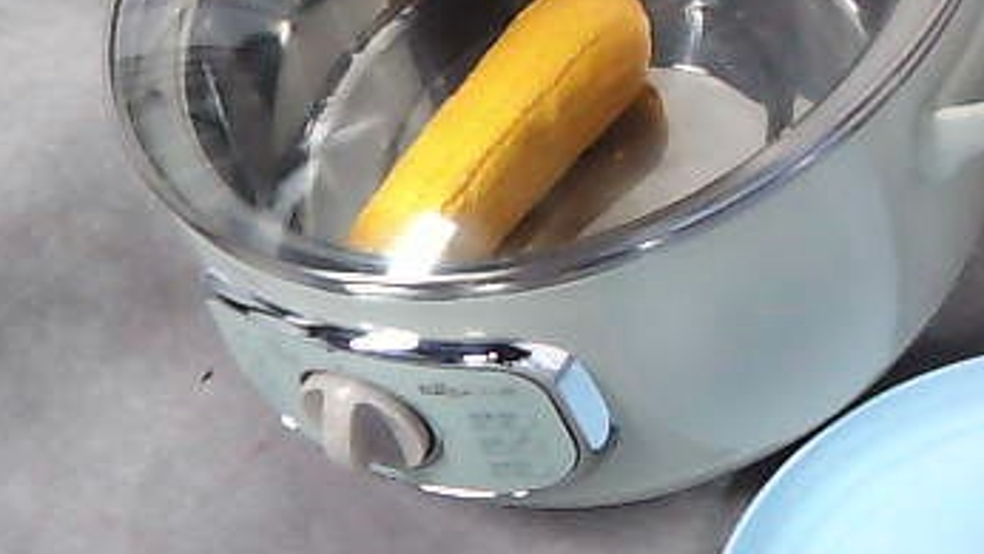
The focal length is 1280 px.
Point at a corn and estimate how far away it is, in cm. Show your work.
Pixel: (573, 55)
Endpoints: (459, 89), (556, 181)
Size in pixels = √((556 - 459)² + (181 - 89)²) = 134 px
Real size ≈ 4.1 cm
Distance = focal length × real size / size in pixels = 1280 × 4.1 / 134 = 39.2 cm
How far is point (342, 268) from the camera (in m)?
0.314
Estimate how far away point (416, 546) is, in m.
0.422
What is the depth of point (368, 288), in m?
0.310
